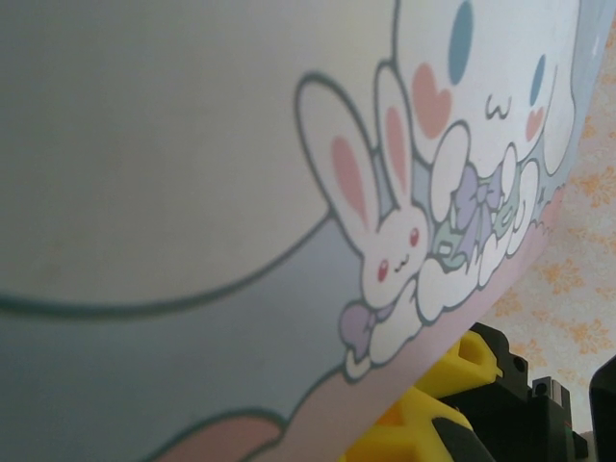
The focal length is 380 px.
The 3D distance between the spot at pixel <583, 289> and the spot at pixel <473, 406> comes to 51.4 cm.
Seen from the camera, the spot at pixel <371, 419> lies at a depth of 6.5 cm.
The spot at pixel <603, 184> lies at roughly 52.7 cm from the camera.
The distance from the camera to the spot at pixel <473, 406> is 15.9 cm.
The z-distance from the camera to the spot at pixel <583, 289> is 54.7 cm.
The straight-line distance between the spot at pixel <473, 354> and the spot at pixel <603, 184> is 53.2 cm.
